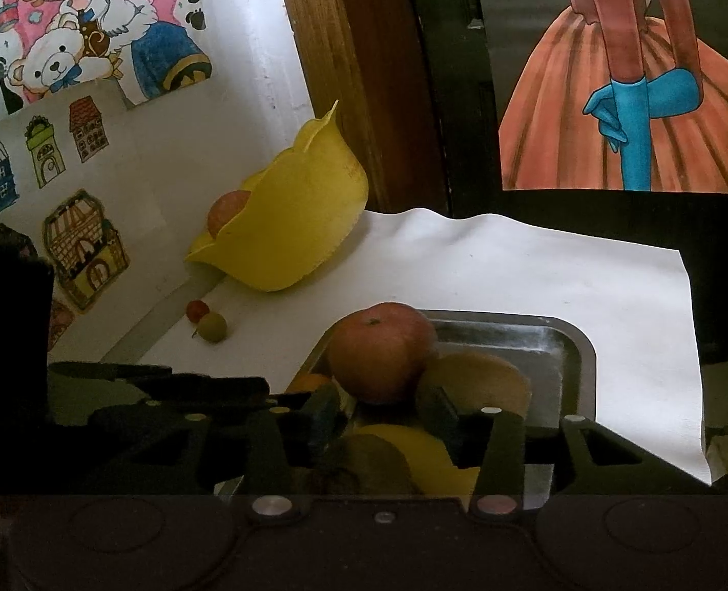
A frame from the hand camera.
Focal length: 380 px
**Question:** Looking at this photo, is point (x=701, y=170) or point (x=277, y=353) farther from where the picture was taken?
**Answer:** Point (x=701, y=170).

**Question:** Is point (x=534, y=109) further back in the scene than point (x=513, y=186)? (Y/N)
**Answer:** N.

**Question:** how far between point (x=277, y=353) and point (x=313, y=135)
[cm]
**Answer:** 18.2 centimetres.

